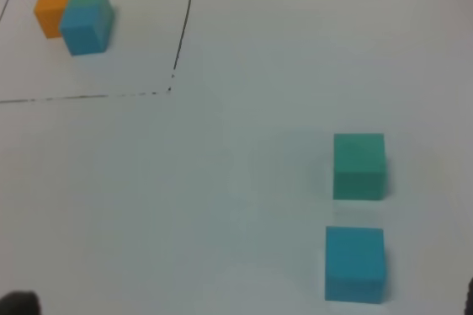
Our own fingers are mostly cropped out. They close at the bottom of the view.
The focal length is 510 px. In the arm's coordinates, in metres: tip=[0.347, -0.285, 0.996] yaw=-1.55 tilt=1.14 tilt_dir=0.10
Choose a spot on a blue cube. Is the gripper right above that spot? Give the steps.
Blue cube: at (354, 262)
Spot straight below the gripper: below the picture
Offset right in the picture ≈ 0.060 m
Offset up in the picture ≈ 0.139 m
Picture right, in the arm's axes = (cos(yaw), sin(yaw)) = (cos(-1.55), sin(-1.55)) = (0.021, -1.000)
Picture up, in the arm's axes = (-sin(yaw), cos(yaw)) = (1.000, 0.021)
Move = offset right × picture right + offset up × picture up = 0.060 × (0.021, -1.000) + 0.139 × (1.000, 0.021) = (0.140, -0.057) m
Target = tip + move = (0.347, -0.285) + (0.140, -0.057) = (0.487, -0.342) m
Distance to move = √(0.140² + (-0.057)²) = 0.151 m
Lined up (within 0.02 m)? 0.151 ≥ 0.02, so no
